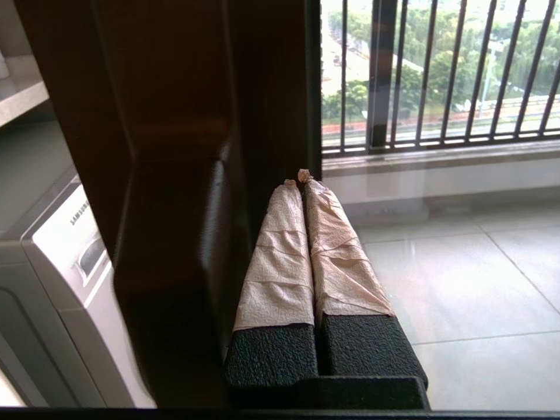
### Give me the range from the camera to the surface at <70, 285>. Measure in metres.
Approximately 0.52 meters

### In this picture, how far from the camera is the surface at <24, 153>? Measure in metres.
Approximately 0.78 meters

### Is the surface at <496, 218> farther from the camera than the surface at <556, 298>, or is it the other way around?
The surface at <496, 218>

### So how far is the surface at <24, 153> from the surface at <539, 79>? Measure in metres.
Approximately 2.07 meters

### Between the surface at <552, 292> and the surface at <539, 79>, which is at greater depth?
The surface at <539, 79>

